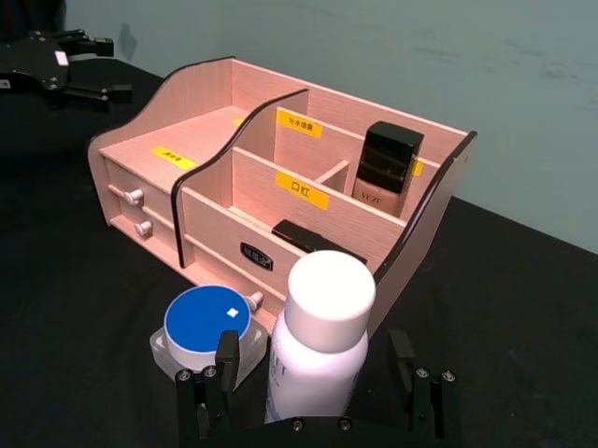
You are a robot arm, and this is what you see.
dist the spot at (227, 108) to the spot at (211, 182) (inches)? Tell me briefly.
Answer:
roughly 6.4 in
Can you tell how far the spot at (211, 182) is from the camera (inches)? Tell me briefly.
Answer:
That's 12.1 in.
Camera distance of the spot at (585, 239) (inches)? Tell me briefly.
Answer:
Around 16.9 in.
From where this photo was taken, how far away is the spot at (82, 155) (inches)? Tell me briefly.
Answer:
I'd say 18.8 in.
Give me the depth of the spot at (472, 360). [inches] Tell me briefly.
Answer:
It's about 11.4 in away.
